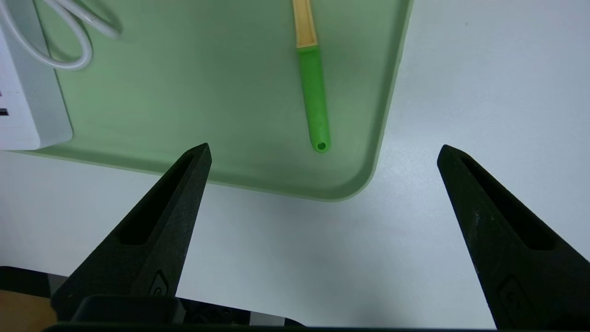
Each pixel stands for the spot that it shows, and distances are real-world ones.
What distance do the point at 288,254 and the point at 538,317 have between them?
8.72 inches

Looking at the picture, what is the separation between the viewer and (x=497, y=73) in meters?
0.206

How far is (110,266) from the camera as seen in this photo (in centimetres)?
6.7

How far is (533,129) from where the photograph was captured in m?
0.216

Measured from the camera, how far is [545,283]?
0.064 meters

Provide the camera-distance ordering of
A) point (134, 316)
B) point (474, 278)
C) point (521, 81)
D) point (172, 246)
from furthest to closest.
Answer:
point (474, 278) → point (521, 81) → point (172, 246) → point (134, 316)

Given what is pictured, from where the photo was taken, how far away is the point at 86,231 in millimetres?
289

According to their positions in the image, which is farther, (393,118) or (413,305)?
(413,305)

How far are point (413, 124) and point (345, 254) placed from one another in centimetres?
12.6

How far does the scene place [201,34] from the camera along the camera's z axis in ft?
0.708

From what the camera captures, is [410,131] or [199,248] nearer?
[410,131]

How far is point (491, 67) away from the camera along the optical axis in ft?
0.674

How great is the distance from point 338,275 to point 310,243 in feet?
0.138

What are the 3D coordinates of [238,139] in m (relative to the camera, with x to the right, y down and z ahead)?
(-0.048, -0.022, 0.240)

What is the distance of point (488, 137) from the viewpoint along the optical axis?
0.726 ft

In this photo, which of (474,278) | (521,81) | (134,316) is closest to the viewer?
(134,316)

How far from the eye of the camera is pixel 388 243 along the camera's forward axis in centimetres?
25.9

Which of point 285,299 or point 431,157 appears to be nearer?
point 431,157

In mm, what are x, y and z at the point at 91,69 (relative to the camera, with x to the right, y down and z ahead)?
(-162, -77, 233)

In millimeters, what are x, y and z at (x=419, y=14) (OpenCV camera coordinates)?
(82, -103, 200)

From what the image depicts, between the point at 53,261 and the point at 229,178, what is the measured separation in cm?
22.2

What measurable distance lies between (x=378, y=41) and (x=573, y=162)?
6.74 inches

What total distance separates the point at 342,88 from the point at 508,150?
0.133 meters
